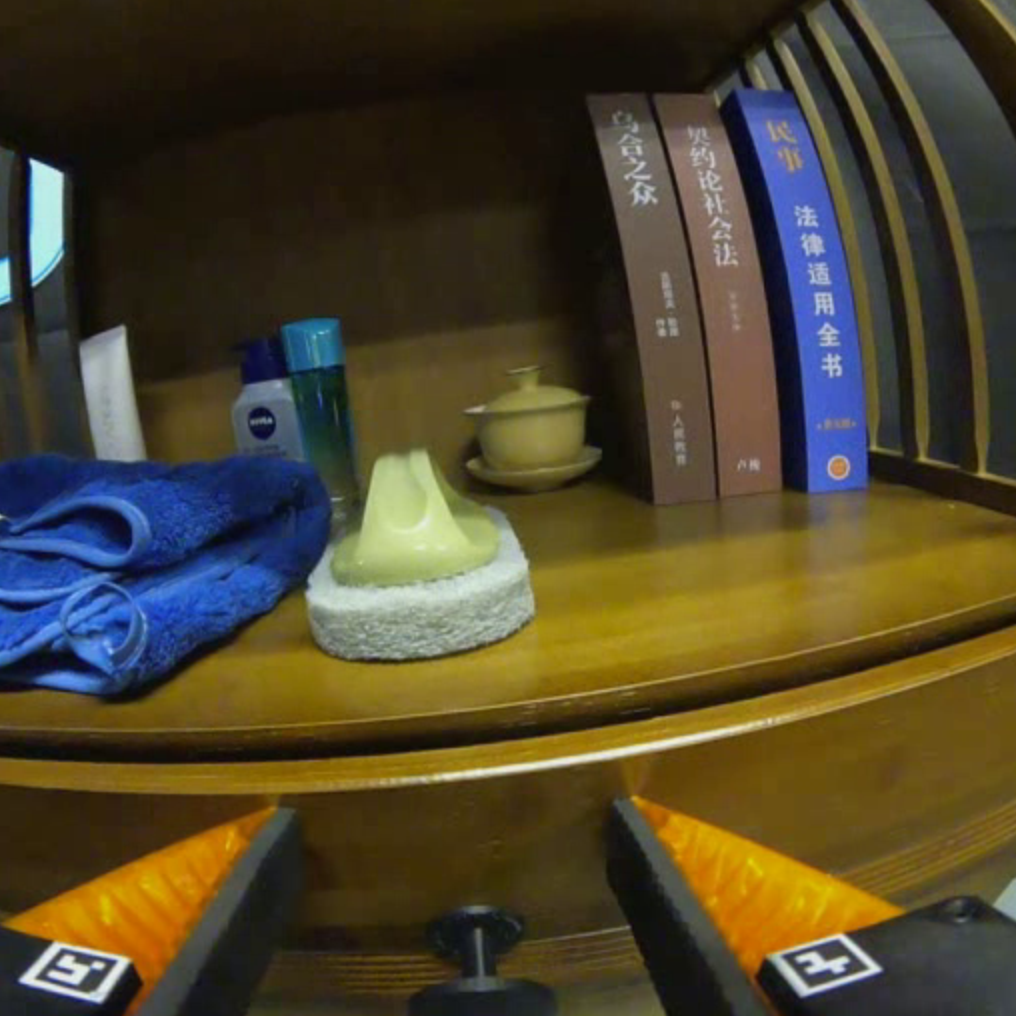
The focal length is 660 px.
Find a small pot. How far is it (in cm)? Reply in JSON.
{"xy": [535, 419], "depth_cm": 38.2}
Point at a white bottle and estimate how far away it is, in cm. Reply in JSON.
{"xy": [259, 415], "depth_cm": 42.7}
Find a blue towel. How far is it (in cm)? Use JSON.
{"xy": [99, 565], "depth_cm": 20.6}
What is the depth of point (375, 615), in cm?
18.9
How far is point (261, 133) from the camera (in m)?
0.41
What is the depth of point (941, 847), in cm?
13.3
